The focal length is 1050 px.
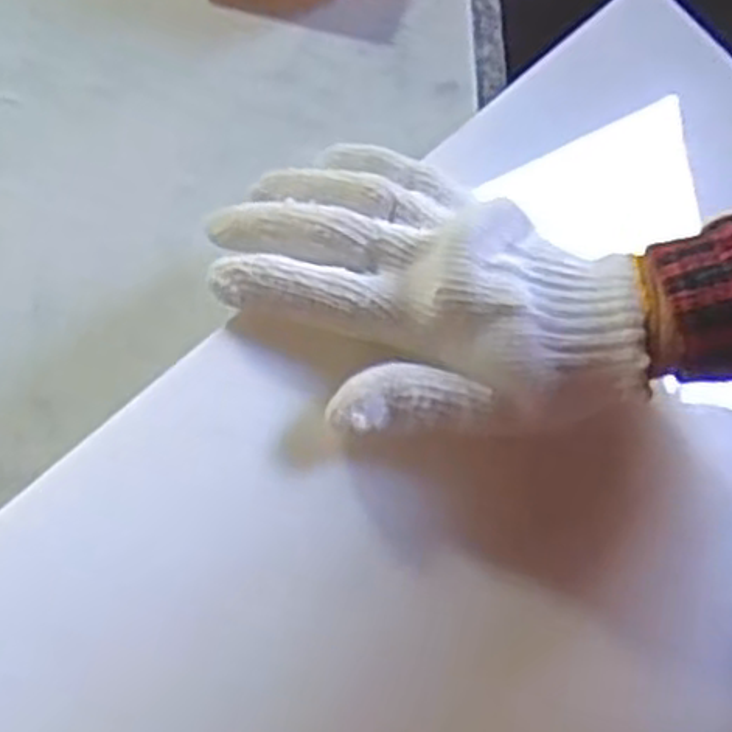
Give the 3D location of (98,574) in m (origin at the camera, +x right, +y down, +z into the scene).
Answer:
(-0.087, 0.067, 0.337)

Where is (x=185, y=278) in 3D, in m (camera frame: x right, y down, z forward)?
(-0.081, -0.039, 0.463)

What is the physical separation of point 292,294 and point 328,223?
38mm

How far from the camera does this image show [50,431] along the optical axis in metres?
0.425

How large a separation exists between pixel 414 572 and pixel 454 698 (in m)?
0.046

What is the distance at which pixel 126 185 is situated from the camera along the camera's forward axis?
1.595 feet

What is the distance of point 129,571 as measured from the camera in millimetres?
342

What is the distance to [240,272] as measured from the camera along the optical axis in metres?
0.385

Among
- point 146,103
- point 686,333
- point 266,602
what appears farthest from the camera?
point 146,103

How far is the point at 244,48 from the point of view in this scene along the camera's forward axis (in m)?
0.519

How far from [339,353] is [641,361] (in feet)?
0.365

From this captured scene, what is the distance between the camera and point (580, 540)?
42.1cm

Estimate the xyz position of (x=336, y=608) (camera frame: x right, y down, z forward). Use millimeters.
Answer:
(-12, 84, 373)

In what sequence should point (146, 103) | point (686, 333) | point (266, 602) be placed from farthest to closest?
point (146, 103) > point (686, 333) > point (266, 602)

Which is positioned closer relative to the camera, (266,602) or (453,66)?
(266,602)

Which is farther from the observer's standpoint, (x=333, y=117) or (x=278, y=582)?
(x=333, y=117)

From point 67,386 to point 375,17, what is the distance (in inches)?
9.76

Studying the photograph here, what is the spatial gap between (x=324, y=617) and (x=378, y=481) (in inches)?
2.07

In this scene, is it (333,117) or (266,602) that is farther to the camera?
(333,117)

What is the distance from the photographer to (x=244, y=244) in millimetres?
413

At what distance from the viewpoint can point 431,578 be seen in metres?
0.391

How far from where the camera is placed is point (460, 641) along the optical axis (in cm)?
39.2

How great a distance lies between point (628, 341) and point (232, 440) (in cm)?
15.2
